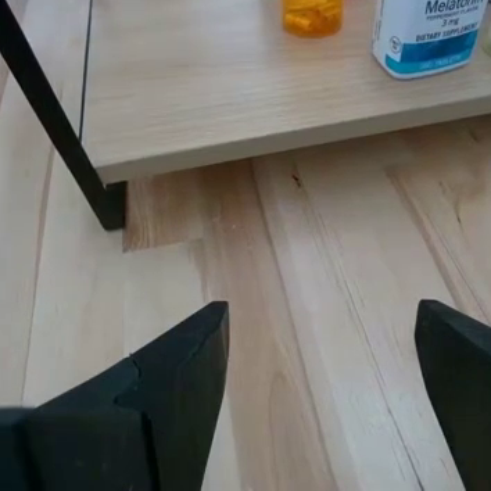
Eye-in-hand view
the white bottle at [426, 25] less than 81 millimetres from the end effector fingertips No
